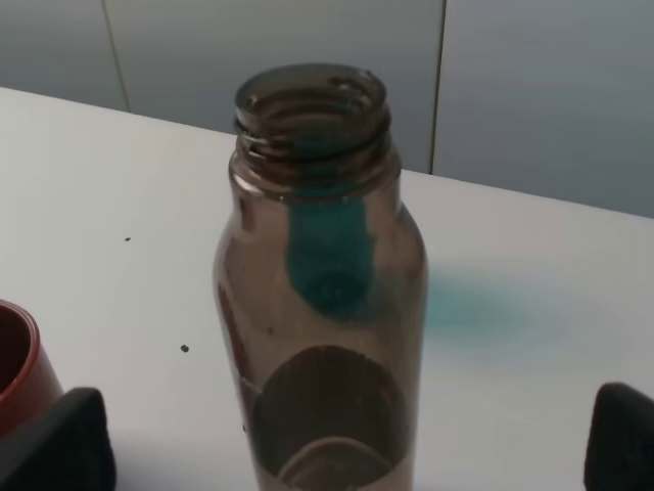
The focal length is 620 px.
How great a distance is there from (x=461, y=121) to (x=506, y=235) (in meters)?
0.198

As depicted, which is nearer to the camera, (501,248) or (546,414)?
(546,414)

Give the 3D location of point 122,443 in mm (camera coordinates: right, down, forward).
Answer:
(-109, 103, 331)

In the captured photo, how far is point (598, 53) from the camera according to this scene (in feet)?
1.761

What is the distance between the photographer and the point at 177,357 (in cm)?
37.5

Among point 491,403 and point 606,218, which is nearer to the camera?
point 491,403

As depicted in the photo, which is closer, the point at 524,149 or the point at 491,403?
the point at 491,403

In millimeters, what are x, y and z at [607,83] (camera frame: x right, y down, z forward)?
(243, -143, 548)

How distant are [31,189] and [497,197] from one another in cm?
37.5

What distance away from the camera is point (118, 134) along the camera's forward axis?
0.570 meters

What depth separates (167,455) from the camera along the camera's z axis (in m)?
0.325

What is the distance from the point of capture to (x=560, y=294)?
42.4 centimetres

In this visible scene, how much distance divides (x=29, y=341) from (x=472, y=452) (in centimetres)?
22.3

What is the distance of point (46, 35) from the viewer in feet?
2.438

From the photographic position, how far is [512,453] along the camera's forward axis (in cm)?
32.7

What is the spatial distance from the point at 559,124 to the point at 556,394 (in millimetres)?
318

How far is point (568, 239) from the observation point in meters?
0.470
